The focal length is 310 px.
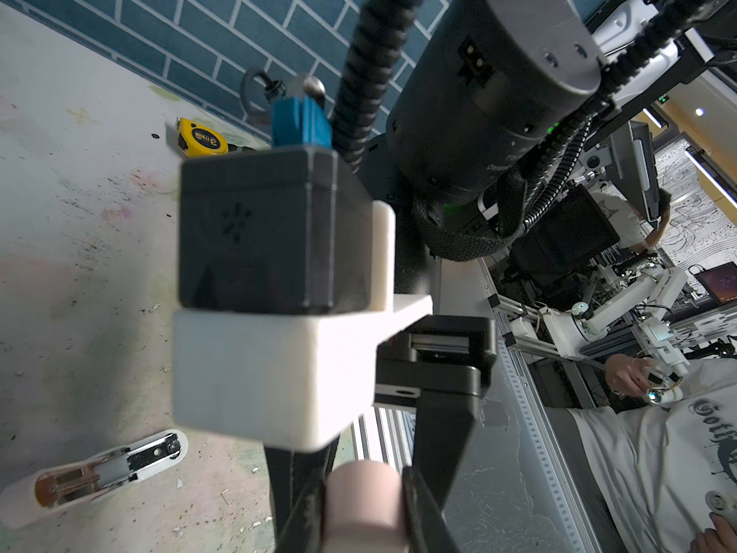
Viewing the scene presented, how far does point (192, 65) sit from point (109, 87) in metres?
0.14

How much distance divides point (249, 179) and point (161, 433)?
0.29 m

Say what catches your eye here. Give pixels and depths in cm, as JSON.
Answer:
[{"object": "pale pink stapler", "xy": [363, 507], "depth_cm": 7.0}, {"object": "bare metal channel", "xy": [94, 477], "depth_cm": 19.4}]

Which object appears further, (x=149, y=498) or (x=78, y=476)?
(x=149, y=498)

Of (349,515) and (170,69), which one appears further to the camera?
(170,69)

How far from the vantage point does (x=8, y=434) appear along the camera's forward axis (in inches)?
7.80

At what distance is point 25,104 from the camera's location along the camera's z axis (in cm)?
31.9

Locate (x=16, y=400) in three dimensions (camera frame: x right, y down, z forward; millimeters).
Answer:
(-251, 82, 209)

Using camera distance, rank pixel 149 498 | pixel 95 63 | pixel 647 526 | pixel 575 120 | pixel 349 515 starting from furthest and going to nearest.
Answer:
pixel 647 526, pixel 95 63, pixel 149 498, pixel 575 120, pixel 349 515

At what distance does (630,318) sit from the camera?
0.89 meters

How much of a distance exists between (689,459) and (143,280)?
1.21m

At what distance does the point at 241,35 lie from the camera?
1.549 feet

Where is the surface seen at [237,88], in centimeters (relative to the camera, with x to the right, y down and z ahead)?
(-21.5, -28.5, 52.6)

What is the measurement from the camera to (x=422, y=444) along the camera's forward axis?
0.11 metres

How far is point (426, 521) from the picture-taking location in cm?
6.6

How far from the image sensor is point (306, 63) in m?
0.51

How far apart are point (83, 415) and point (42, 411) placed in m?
0.02

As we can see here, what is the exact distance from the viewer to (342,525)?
68mm
